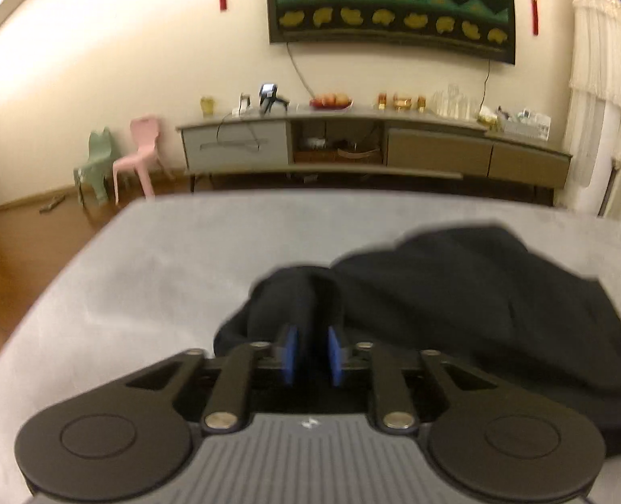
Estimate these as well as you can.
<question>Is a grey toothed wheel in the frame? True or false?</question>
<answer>false</answer>
<question>Do you have the long low cabinet in sight? True or false?</question>
<answer>true</answer>
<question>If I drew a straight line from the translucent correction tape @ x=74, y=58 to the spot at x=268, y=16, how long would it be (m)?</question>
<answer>I don't see a translucent correction tape.</answer>
<question>Which one is more in the foreground, the green chair or the spot at x=423, y=488?</question>
<answer>the spot at x=423, y=488</answer>
